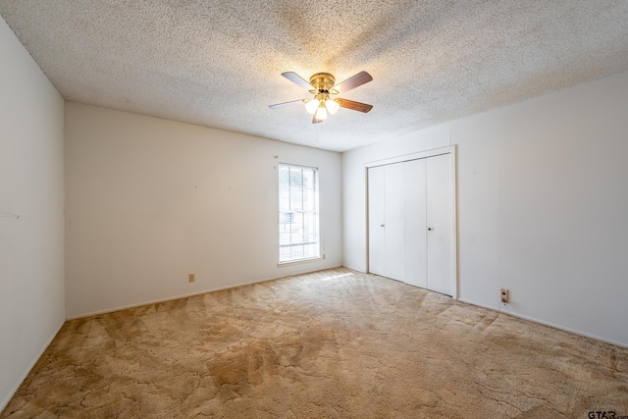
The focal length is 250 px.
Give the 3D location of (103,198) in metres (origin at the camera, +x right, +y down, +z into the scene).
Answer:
(-2.55, -0.13, 3.01)

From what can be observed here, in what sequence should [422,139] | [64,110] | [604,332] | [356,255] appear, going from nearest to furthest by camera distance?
[604,332] < [64,110] < [422,139] < [356,255]

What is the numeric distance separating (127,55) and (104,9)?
503 mm

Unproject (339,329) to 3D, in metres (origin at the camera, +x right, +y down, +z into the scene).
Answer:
(0.26, 1.25, 2.60)

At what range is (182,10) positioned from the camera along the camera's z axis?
1.56m

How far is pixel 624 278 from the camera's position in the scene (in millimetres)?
2252

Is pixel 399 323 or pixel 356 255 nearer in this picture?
pixel 399 323

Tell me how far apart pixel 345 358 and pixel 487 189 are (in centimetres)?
266

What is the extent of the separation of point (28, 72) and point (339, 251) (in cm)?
478

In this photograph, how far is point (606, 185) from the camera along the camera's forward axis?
2340 millimetres

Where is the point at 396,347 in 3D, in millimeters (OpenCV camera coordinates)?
(751, 1253, 2254)

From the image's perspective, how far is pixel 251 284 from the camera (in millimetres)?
4094

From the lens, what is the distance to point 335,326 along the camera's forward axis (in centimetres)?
267

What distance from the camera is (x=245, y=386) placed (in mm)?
1771

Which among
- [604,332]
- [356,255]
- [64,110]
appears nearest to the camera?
[604,332]

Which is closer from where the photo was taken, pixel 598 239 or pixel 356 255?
pixel 598 239

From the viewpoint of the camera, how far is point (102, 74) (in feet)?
7.53

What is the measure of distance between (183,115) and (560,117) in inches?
171

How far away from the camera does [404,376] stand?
73.6 inches

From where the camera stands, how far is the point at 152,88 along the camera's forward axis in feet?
8.44

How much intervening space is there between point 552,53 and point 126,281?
193 inches

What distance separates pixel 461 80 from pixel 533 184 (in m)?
1.45

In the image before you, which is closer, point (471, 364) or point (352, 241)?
point (471, 364)
